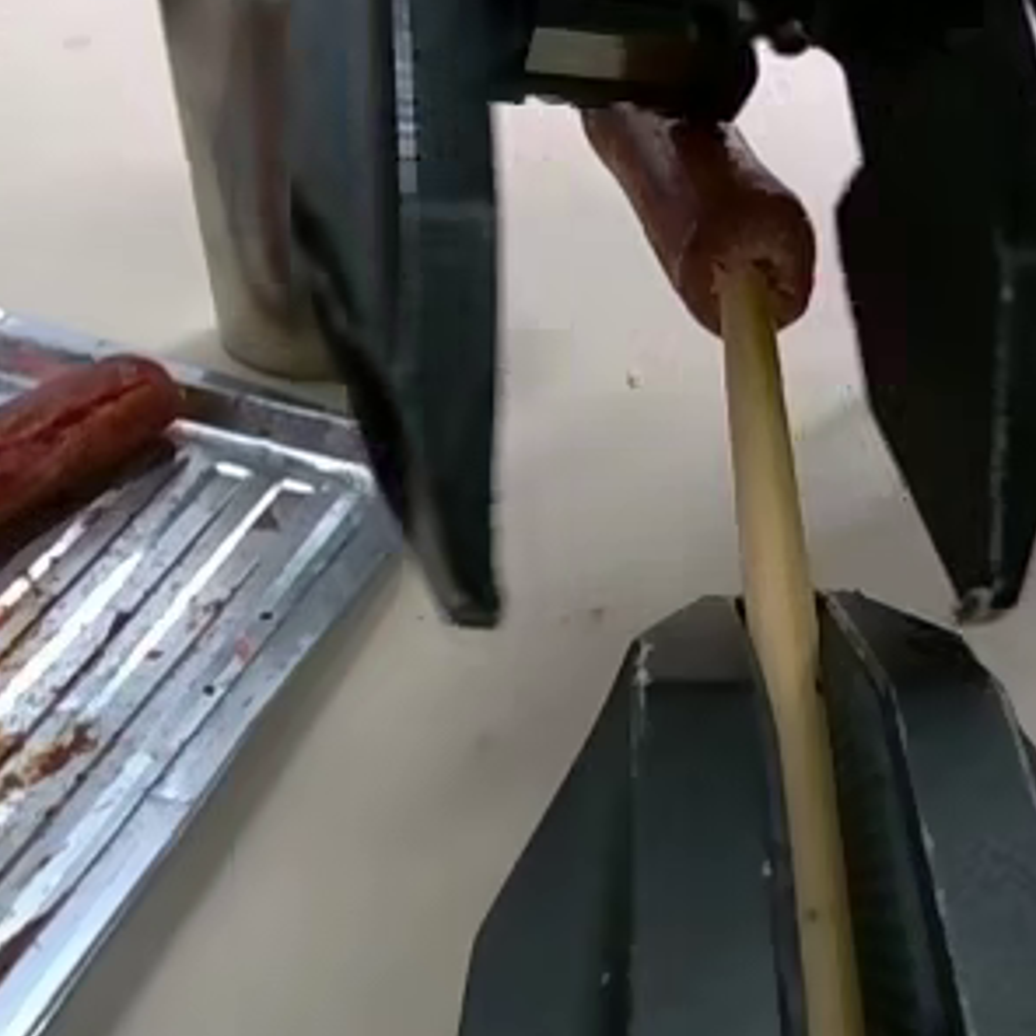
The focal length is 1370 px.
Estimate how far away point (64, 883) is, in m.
0.174
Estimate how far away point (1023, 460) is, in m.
0.110
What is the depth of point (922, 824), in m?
0.068
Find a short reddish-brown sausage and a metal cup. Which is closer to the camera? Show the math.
Short reddish-brown sausage: pixel (719, 218), depth ≈ 14.9 cm
Metal cup: pixel (218, 1), depth ≈ 25.2 cm
Compare the depths: 14.9 < 25.2
Closer to the camera: short reddish-brown sausage
